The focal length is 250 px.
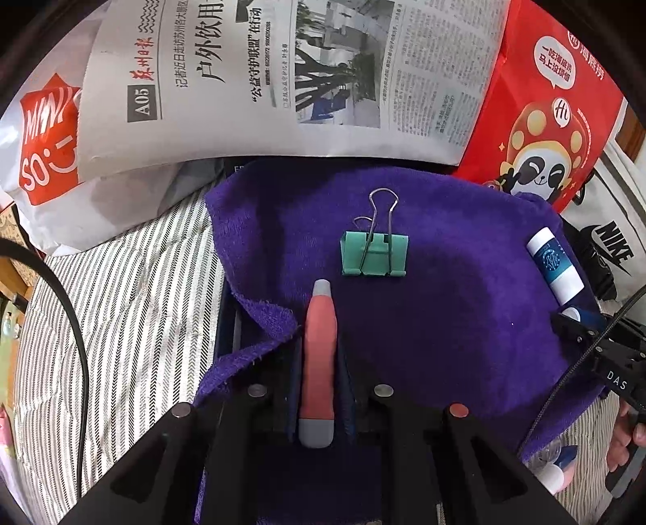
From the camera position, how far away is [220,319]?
10.3cm

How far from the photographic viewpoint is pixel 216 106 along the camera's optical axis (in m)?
0.085

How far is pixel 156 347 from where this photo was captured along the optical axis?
125 millimetres

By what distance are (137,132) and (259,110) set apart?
66 millimetres

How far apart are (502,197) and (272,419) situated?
262 mm

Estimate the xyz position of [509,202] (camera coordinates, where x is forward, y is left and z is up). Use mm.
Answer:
(188, -194, 78)

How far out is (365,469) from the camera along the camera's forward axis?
0.096 m

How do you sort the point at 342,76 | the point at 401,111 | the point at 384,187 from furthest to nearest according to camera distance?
the point at 384,187 → the point at 401,111 → the point at 342,76

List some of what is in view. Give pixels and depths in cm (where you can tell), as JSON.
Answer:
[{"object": "newspaper", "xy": [283, 81], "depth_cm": 10.6}, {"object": "green binder clip", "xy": [374, 255], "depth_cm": 15.0}, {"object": "purple towel", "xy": [444, 323], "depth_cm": 14.3}, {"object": "red-and-white Miniso bag", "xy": [45, 141]}]

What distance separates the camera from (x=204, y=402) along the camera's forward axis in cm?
7.9

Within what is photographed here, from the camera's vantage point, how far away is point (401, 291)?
152 millimetres

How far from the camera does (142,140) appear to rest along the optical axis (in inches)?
2.48

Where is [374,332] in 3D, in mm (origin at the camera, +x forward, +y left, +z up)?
(137, -32, -30)

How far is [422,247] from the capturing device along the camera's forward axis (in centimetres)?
17.4

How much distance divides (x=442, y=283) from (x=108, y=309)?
9.58 inches

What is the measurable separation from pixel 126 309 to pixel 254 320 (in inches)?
4.25

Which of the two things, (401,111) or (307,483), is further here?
(401,111)
